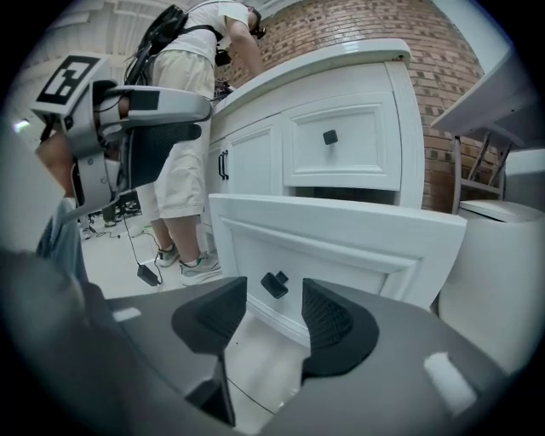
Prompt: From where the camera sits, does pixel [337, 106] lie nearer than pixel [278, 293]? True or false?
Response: False.

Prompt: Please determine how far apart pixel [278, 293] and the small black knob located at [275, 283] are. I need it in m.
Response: 0.014 m.

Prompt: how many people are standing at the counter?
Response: just one

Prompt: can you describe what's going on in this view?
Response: a gripper is down low in front of a white cabinet, with one panel-fronted part pulled open or tilted outward. a person in light shorts and a white top stands by the counter on the left, and another gripper-like device with a black and white marker is held up nearby. there's a brick wall behind the cabinet.

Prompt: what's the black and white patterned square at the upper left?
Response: a fiducial marker tag

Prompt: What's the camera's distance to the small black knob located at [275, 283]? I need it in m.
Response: 0.145 m.

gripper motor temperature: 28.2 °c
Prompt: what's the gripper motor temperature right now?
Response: the gripper motor is at 28.2 °c.

